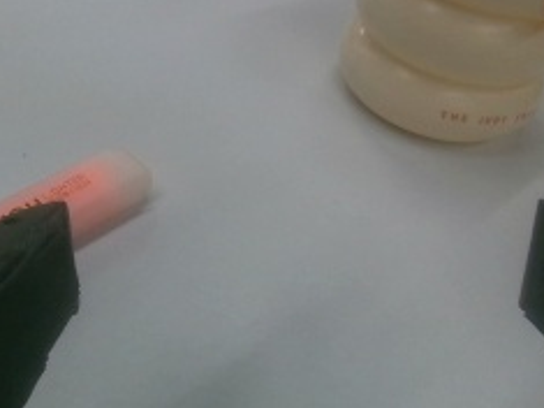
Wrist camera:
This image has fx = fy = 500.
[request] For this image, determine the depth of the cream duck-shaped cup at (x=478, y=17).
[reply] 0.196m.
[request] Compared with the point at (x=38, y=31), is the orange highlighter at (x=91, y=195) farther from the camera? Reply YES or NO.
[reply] NO.
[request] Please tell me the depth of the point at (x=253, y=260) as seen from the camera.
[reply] 0.179m.
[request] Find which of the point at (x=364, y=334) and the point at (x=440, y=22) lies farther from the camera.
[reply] The point at (x=440, y=22).
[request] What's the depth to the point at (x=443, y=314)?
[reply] 0.177m.
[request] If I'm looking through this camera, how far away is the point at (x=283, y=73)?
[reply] 0.264m.
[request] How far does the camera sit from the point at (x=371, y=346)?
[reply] 0.164m.
